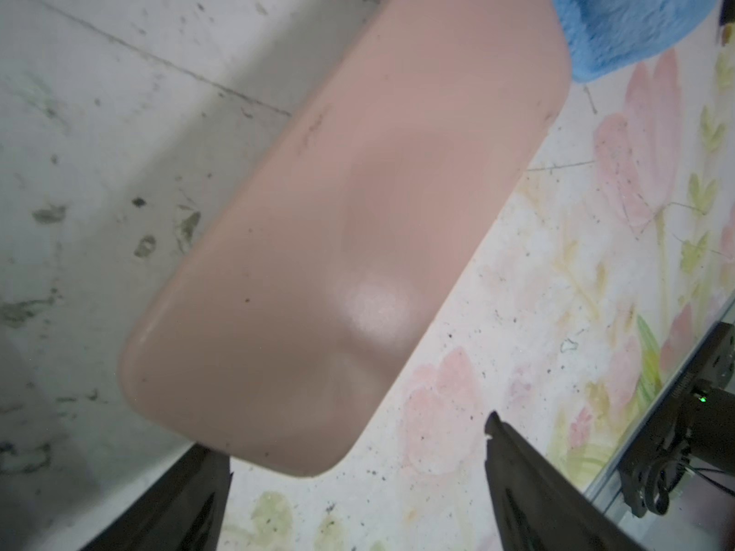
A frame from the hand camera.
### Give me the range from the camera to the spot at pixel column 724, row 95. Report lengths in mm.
about 243 mm

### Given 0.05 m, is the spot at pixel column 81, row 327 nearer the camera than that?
no

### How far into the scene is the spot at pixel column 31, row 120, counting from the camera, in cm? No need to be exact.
about 7 cm

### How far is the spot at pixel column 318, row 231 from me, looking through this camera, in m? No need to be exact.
about 0.08 m

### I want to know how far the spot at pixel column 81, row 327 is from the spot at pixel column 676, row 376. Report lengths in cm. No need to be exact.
about 43 cm

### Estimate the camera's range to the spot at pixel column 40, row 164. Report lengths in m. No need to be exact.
about 0.07 m

